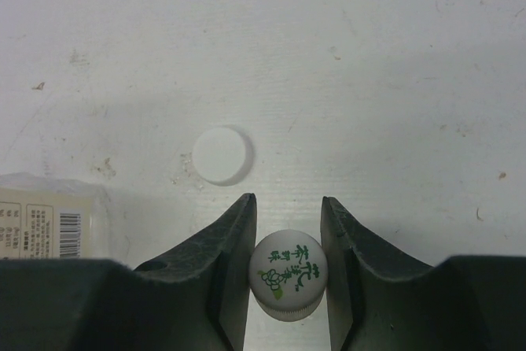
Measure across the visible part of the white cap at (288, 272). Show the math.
Real span ≈ 3.1 cm
Edges: (288, 230), (288, 321)
Span in pixels = 321 - 230 = 91 px
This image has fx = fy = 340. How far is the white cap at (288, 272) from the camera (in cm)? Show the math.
Depth = focal length * real span / span in pixels = 340 * 3.1 / 91 = 11.6 cm
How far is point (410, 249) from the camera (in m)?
0.209
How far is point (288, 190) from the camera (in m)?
0.227
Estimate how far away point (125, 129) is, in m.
0.254
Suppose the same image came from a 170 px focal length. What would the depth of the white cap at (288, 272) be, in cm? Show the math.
Depth = focal length * real span / span in pixels = 170 * 3.1 / 91 = 5.8 cm
